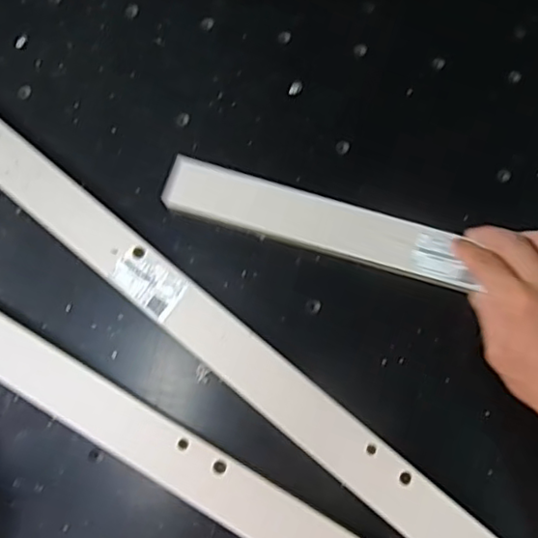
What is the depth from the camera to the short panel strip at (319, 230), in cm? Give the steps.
Edges: (165, 183), (467, 268)
Physical size across the view ≈ 25.3 cm
Size in pixels = √((467 − 165)² + (268 − 183)²) = 314 px
Focal length ≈ 640 px
Depth = focal length × physical size ÷ size in pixels = 640 × 25.3 ÷ 314 = 51.6 cm
